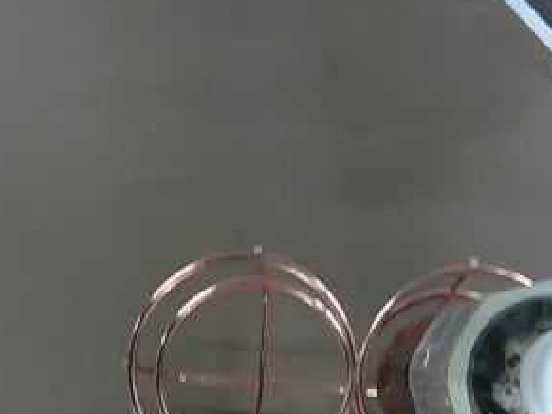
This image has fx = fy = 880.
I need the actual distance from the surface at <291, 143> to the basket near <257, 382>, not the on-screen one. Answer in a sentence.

I get 13.3 centimeters.

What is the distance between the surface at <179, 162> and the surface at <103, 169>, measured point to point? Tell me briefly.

Roughly 4.3 centimeters in a straight line.

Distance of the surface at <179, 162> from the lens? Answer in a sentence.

Its depth is about 49.6 centimeters.

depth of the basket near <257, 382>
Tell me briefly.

47.0 centimeters, roughly.

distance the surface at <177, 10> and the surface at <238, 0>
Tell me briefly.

Estimated: 3.5 centimeters.

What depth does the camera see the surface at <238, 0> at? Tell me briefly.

Roughly 51.2 centimeters.

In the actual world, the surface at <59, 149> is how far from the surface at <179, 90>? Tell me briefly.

~7.5 centimeters

